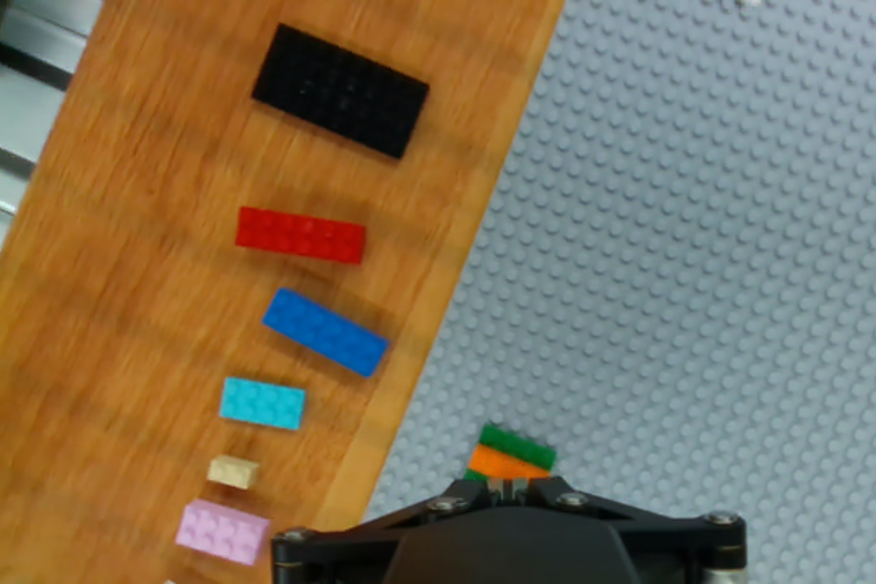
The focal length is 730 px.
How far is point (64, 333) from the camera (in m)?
0.303
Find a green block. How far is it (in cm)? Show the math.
Pixel: (502, 440)
Edges: (483, 433), (553, 461)
Size in pixels = sqrt((553 - 483)^2 + (461 - 433)^2) = 75 px
Real size: about 3.1 cm
Distance from the camera = focal length * real size / size in pixels = 730 * 3.1 / 75 = 30.2 cm
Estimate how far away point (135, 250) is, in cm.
30.1
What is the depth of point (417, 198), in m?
0.296
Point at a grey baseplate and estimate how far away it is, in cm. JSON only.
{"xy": [737, 322], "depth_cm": 29.2}
